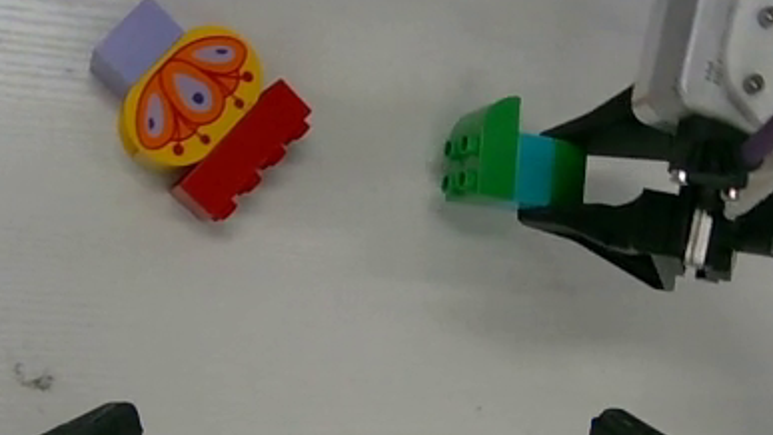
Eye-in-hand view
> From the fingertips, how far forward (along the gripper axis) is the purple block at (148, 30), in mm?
Approx. 199 millimeters.
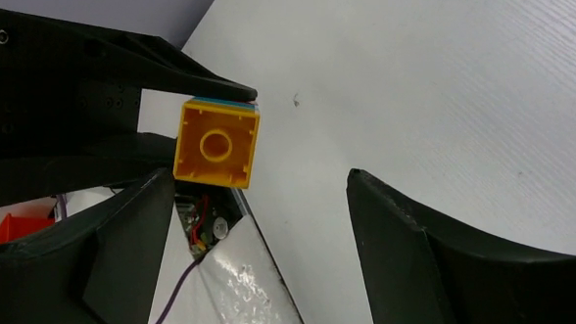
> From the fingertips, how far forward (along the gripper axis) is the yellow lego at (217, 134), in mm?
Approx. 19 millimeters.
